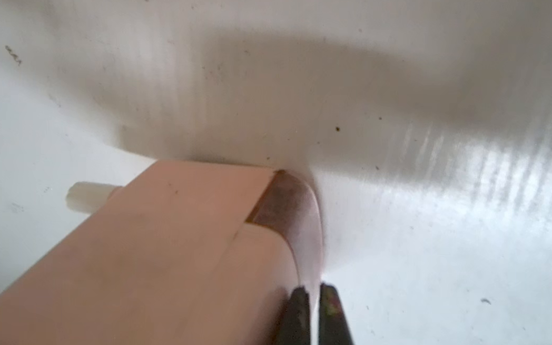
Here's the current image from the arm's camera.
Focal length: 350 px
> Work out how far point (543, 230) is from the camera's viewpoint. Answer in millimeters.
98mm
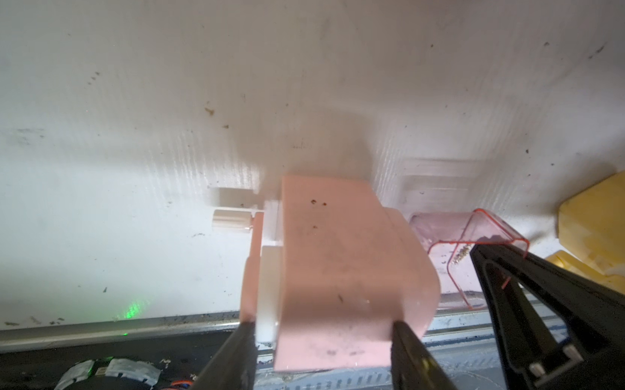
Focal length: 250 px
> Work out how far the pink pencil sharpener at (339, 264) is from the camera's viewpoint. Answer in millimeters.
91mm
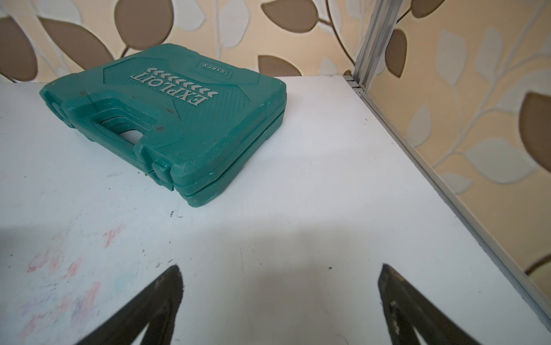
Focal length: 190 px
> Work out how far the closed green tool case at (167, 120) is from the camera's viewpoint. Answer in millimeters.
196mm
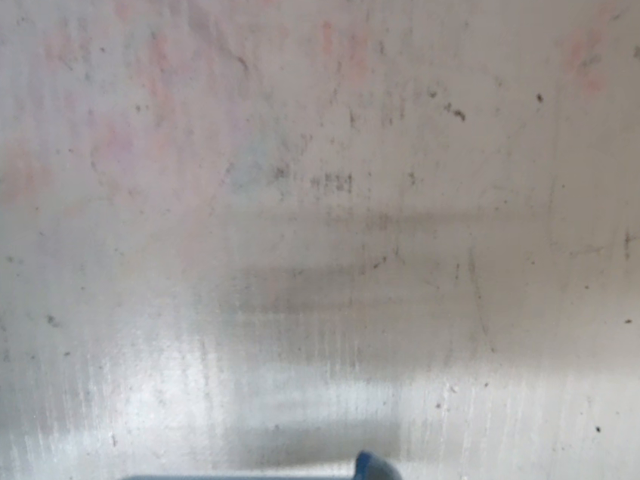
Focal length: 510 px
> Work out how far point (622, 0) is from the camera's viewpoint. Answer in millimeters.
108mm
